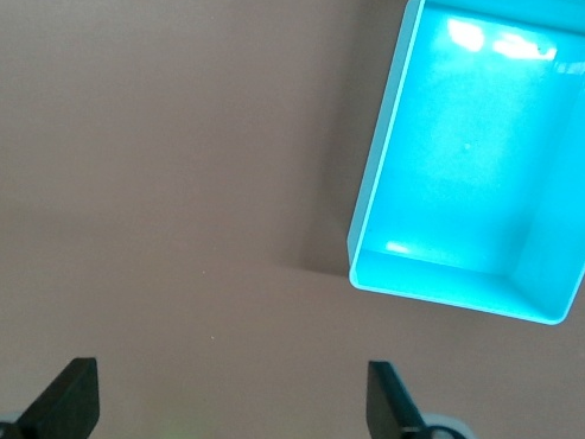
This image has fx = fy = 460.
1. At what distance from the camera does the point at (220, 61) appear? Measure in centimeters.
The point at (220, 61) sits about 52.4cm away.
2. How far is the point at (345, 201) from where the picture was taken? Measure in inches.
Estimated at 22.7in.
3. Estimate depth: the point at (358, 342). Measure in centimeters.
It's 63.4cm away.
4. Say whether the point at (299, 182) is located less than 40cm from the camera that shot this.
no
